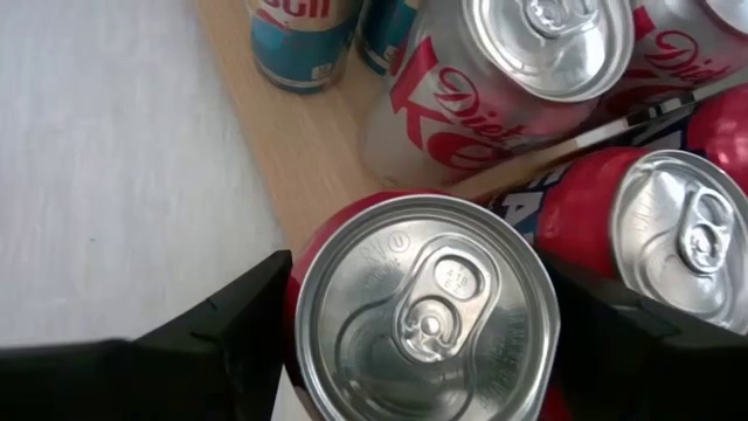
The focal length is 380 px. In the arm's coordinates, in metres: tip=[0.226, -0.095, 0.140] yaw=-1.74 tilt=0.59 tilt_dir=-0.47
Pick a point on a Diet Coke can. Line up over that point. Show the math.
Diet Coke can: pixel (503, 70)
Spot straight below the gripper: (406, 274)
Error right in the image ≈ 0.019 m
Error up in the image ≈ 0.053 m
Image right, in the arm's axes = (cos(yaw), sin(yaw)) = (cos(-1.74), sin(-1.74)) = (-0.168, -0.986)
Image up, in the arm's axes = (-sin(yaw), cos(yaw)) = (0.986, -0.168)
Move = error right × image right + error up × image up = 0.019 × (-0.168, -0.986) + 0.053 × (0.986, -0.168) = (0.049, -0.028) m
New position = tip + move = (0.226, -0.095) + (0.049, -0.028) = (0.275, -0.123) m
Length of the move = √(0.049² + (-0.028)²) = 0.056 m
Lined up before the move (within 0.02 m)? 0.056 ≥ 0.02, so no
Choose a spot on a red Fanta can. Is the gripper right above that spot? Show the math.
Red Fanta can: pixel (423, 315)
Spot straight below the gripper: (406, 274)
Error right in the image ≈ -0.006 m (measured in the arm's xy plane; from this camera angle, the point appears right of the landing spot)
Error up in the image ≈ -0.009 m
Image right, in the arm's axes = (cos(yaw), sin(yaw)) = (cos(-1.74), sin(-1.74)) = (-0.168, -0.986)
Image up, in the arm's axes = (-sin(yaw), cos(yaw)) = (0.986, -0.168)
Move = error right × image right + error up × image up = -0.006 × (-0.168, -0.986) + (-0.009) × (0.986, -0.168) = (-0.008, 0.007) m
New position = tip + move = (0.226, -0.095) + (-0.008, 0.007) = (0.218, -0.088) m
Length of the move = √((-0.008)² + 0.007²) = 0.011 m
Lined up (within 0.02 m)? 0.011 < 0.02, so yes
